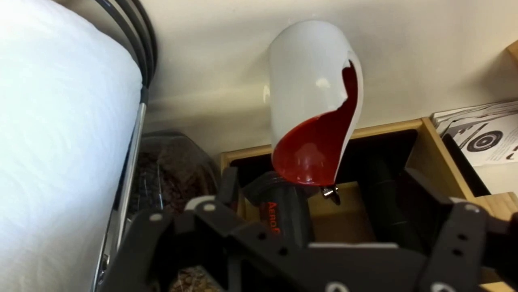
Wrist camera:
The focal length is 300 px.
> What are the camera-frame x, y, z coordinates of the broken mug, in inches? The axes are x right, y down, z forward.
(1.3, -1.7, 7.6)
